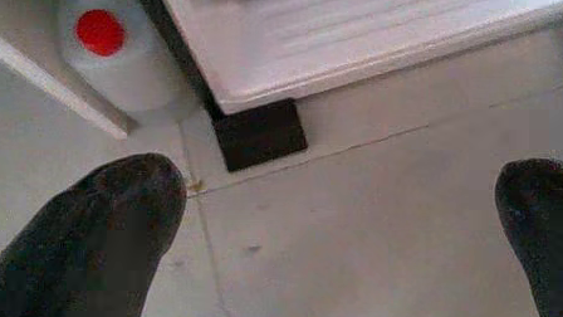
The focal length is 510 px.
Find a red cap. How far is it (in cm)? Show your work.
Position in the image: (99, 32)
Endpoints: (85, 48), (115, 18)
Size in the image = sqrt((115 - 85)^2 + (48 - 18)^2) = 42 px
Physical size: about 3.9 cm
Depth = focal length * physical size / size in the image = 510 * 3.9 / 42 = 47.4 cm
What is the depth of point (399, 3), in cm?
68.6
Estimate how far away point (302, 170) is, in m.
0.72
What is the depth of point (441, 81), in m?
0.75
